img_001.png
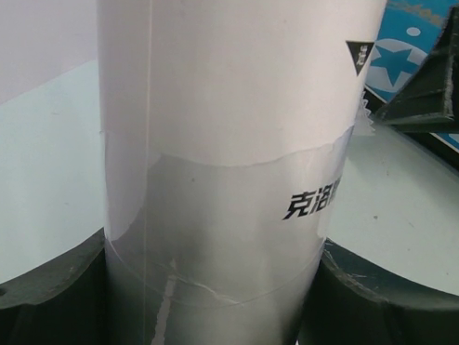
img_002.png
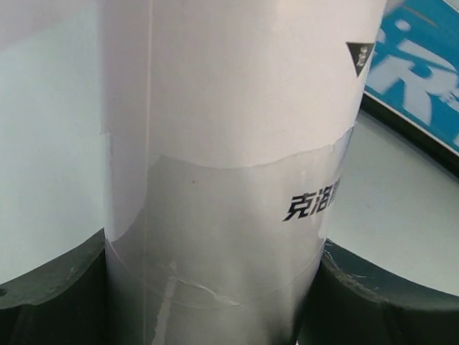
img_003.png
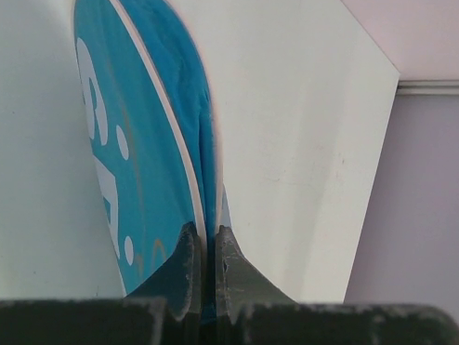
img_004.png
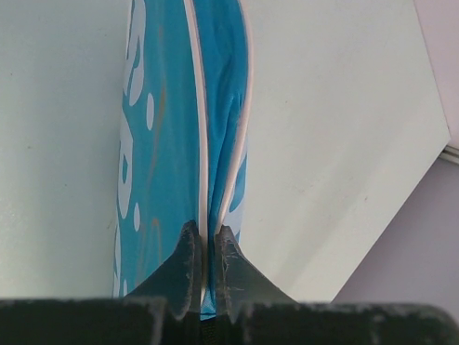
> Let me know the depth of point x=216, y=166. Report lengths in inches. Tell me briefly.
5.5 inches.
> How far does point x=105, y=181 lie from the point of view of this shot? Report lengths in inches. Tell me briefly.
It's roughly 13.5 inches from the lens.
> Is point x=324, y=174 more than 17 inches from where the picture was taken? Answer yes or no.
yes
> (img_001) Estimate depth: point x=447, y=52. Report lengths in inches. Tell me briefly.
13.1 inches.
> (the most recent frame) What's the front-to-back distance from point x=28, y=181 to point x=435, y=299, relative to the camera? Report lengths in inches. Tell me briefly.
It's 19.1 inches farther away.
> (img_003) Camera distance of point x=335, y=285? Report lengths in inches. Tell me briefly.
It's about 29.9 inches away.
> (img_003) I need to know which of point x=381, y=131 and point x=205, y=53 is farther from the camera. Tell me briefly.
I'd go with point x=381, y=131.
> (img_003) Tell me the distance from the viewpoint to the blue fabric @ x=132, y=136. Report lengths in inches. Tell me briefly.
Around 6.5 inches.
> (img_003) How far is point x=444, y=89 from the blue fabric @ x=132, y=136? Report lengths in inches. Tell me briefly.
I get 33.8 inches.
